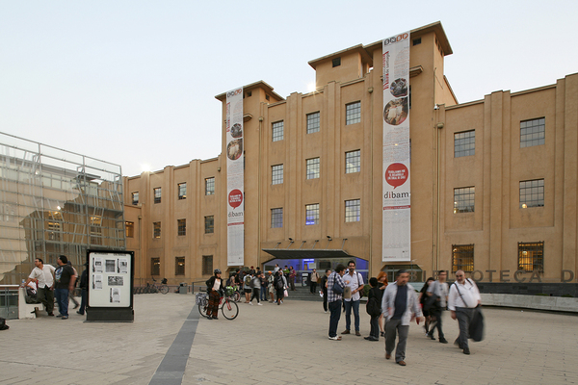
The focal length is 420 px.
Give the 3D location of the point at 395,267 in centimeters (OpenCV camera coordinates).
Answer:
(671, 471, 2647)

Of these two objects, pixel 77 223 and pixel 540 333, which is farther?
pixel 77 223

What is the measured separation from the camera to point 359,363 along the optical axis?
7.32 meters

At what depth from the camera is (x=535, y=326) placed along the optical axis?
12969 millimetres

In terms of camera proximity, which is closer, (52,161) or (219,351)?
(219,351)

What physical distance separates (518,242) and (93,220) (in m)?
31.1

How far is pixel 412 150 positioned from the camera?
26.7 meters

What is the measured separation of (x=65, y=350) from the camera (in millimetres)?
8016

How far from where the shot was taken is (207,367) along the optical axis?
676cm

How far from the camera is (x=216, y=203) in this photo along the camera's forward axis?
36.7 m

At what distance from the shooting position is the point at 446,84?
30.5m

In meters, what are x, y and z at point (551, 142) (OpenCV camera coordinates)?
(14.32, -2.71, 22.89)

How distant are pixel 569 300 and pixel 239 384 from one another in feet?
54.7

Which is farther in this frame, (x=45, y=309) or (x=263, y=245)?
(x=263, y=245)

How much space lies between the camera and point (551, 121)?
75.5ft

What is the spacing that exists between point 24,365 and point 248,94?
30.8 m

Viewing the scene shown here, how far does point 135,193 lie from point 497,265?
3419cm

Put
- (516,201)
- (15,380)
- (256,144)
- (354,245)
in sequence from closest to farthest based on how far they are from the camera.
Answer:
(15,380) < (516,201) < (354,245) < (256,144)

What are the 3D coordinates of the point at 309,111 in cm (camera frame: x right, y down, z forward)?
(156, -614, 3167)

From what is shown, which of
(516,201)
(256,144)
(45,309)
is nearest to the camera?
(45,309)

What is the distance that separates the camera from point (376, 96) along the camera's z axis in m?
28.3

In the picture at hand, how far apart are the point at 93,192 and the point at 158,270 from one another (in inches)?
389

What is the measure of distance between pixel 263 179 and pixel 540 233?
1913 centimetres
